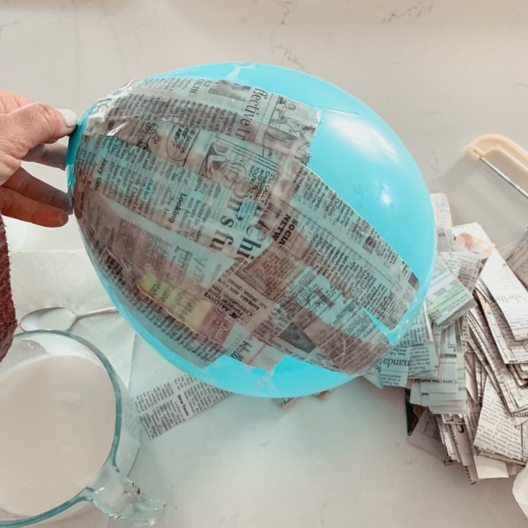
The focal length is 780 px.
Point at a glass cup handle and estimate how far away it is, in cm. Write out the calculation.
Position in the image: (123, 498)
Opposite edges: (92, 481), (158, 519)
Apparent size = sqrt((158 - 92)^2 + (519 - 481)^2) = 76 px
Real size ≈ 5.9 cm
Depth = focal length * real size / apparent size = 780 * 5.9 / 76 = 60.6 cm
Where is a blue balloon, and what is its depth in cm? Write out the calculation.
Position in the image: (345, 172)
Opposite edges: (267, 396), (354, 97)
Apparent size = sqrt((354 - 267)^2 + (396 - 97)^2) = 311 px
Real size ≈ 21.5 cm
Depth = focal length * real size / apparent size = 780 * 21.5 / 311 = 53.9 cm
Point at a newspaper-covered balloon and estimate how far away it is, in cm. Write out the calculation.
Position in the image: (252, 225)
Opposite edges: (82, 122), (409, 320)
Apparent size = sqrt((409 - 82)^2 + (320 - 122)^2) = 382 px
Real size ≈ 25.2 cm
Depth = focal length * real size / apparent size = 780 * 25.2 / 382 = 51.5 cm
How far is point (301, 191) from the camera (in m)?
0.500
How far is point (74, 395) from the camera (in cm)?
63.8
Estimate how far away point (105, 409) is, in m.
0.634
